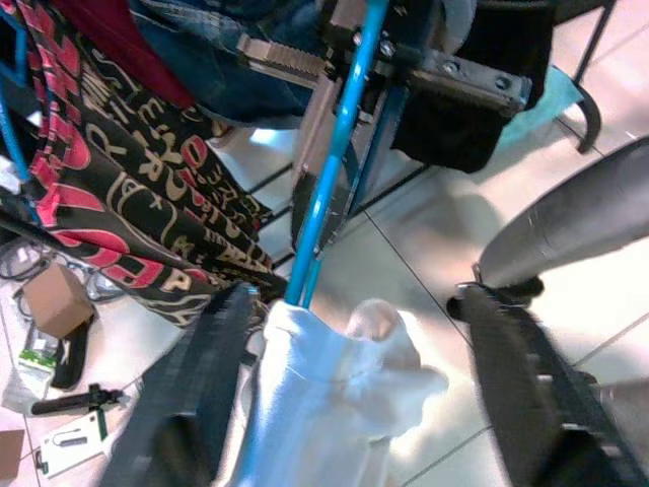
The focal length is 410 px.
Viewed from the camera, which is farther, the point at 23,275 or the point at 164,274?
the point at 23,275

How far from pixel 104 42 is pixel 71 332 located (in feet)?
2.876

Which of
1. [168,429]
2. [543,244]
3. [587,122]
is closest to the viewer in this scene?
[168,429]

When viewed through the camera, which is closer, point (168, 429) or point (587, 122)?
point (168, 429)

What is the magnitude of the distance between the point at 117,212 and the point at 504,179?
34.15 inches

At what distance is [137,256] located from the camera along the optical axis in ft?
1.397

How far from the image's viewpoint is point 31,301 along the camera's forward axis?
1082 millimetres

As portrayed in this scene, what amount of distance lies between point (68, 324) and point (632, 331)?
1.316m

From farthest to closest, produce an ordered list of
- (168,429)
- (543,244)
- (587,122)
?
(587,122) > (543,244) > (168,429)

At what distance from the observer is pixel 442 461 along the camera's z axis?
83.4 centimetres

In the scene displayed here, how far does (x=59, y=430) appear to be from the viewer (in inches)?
40.41

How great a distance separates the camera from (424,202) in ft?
3.328

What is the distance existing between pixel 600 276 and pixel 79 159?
3.169 ft

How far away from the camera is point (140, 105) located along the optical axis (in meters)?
0.522

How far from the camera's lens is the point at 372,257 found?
998 mm

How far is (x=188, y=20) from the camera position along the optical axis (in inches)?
17.68

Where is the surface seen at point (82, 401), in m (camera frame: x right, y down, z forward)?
(-0.598, 0.391, 1.005)

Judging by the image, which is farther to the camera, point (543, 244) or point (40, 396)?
point (40, 396)

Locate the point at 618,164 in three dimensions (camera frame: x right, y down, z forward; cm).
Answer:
(24.2, -6.4, 34.2)

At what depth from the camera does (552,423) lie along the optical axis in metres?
0.068

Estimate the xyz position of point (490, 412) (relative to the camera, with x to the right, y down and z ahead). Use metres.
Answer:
(0.037, 0.038, 0.092)

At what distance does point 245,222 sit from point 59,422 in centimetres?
74.6

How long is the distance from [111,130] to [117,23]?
0.138m
